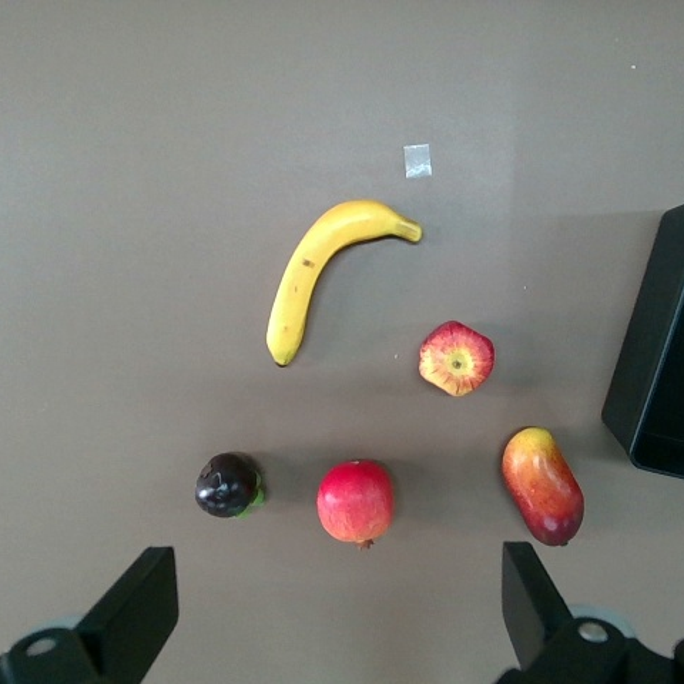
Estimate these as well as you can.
gripper to the small red apple at pixel (x=458, y=358) move?? left right up down fwd back
1. right 8.1 cm; up 2.4 cm; forward 33.1 cm 2. left 8.1 cm; down 2.4 cm; forward 33.1 cm 3. left 8.1 cm; up 2.4 cm; forward 33.1 cm 4. right 8.1 cm; down 2.4 cm; forward 33.1 cm
1
Where does the small paper scrap at pixel (x=416, y=160) sit laterally compared with the fingertips?
1. right 4.7 cm 2. left 4.7 cm
1
how far left right up down to get on the yellow banana at pixel (x=315, y=268)
1. right 4.8 cm; up 10.5 cm 2. left 4.8 cm; up 10.5 cm 3. left 4.8 cm; down 10.5 cm 4. right 4.8 cm; down 10.5 cm
2
Compute the depth of the red-and-yellow mango at pixel (x=543, y=486) in camera coordinates.
1. 35.8 cm 2. 52.6 cm
2
How far left/right must the TCP travel to sit in line with the small dark fruit at pixel (x=227, y=486)?
1. left 13.4 cm 2. right 13.4 cm
1
Quick one: fingertip distance to the red pomegranate at pixel (x=355, y=502)?
1. 19.8 cm 2. 64.0 cm 3. 35.6 cm 4. 11.0 cm
3
